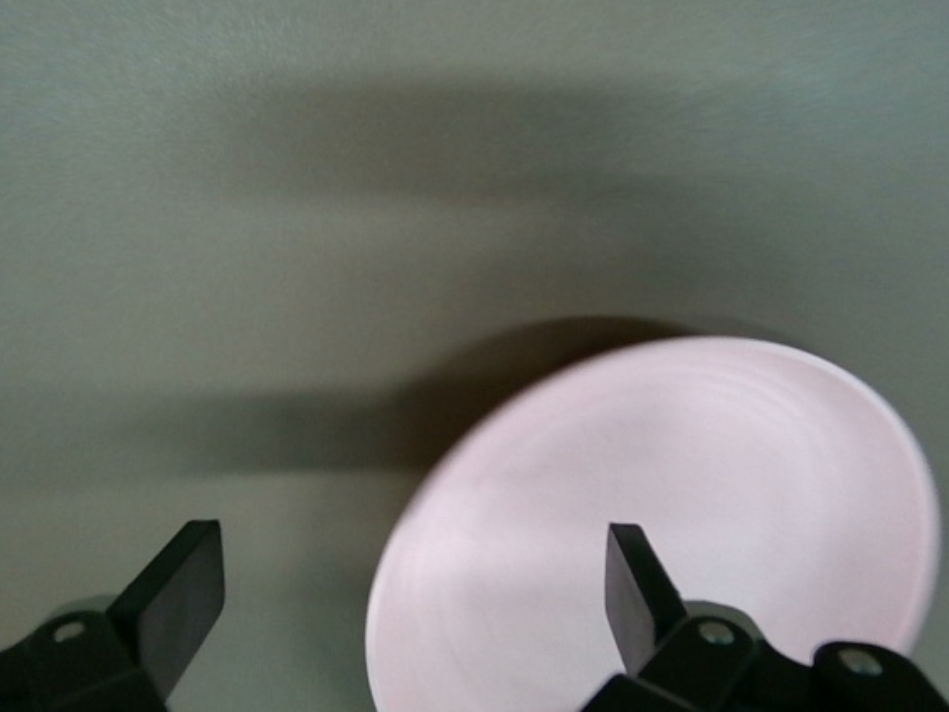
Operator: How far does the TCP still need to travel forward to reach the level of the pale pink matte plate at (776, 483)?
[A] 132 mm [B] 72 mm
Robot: [B]
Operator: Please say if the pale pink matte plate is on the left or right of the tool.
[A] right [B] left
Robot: [A]
